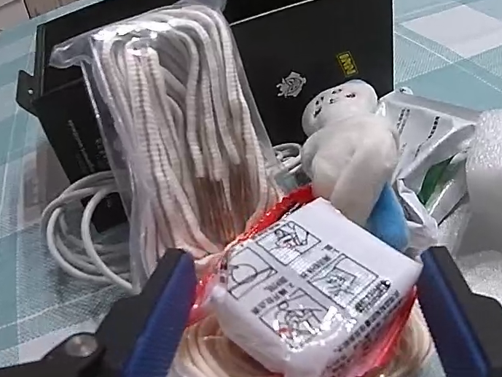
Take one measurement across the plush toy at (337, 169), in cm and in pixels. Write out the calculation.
True size ≈ 3.0 cm
Edges: (306, 173), (396, 163)
Size in pixels = √((396 - 306)² + (173 - 163)²) = 91 px
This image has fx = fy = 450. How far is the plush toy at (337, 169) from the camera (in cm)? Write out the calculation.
Depth = focal length × true size / size in pixels = 450 × 3.0 / 91 = 14.8 cm
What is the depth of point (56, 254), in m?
0.137
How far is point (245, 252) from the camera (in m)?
0.115
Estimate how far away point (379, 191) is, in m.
0.145
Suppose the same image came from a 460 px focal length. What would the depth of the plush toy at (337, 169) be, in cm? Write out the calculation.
Depth = focal length × true size / size in pixels = 460 × 3.0 / 91 = 15.2 cm
